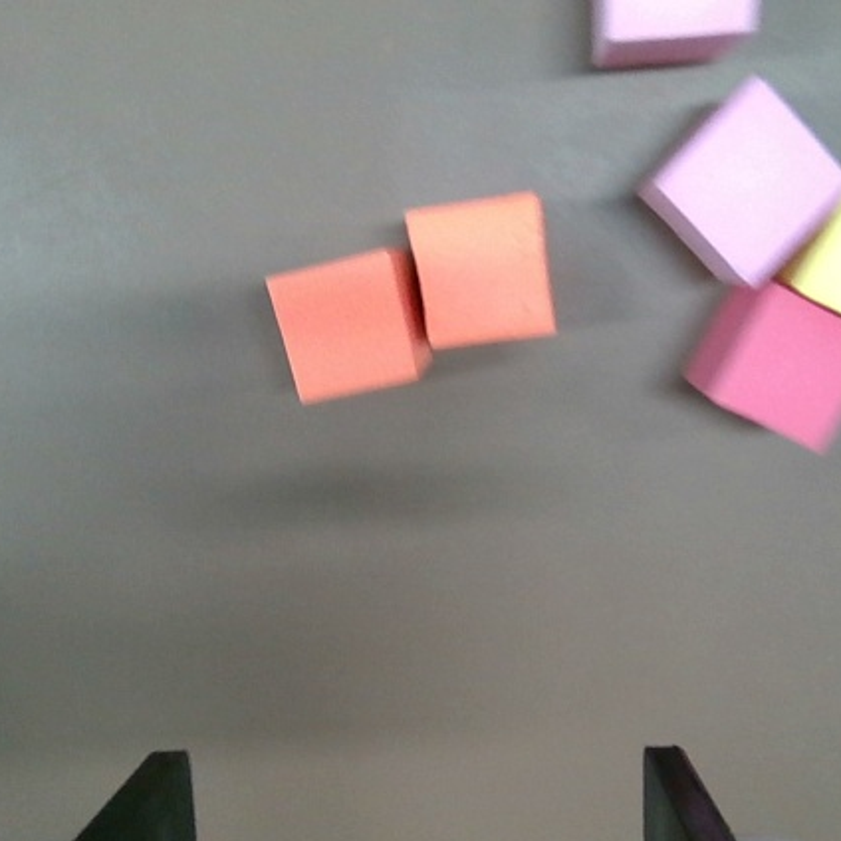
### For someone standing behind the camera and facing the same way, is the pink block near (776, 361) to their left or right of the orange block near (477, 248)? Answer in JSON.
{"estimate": "right"}

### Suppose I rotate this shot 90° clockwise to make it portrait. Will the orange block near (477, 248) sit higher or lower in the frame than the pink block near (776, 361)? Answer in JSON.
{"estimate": "higher"}

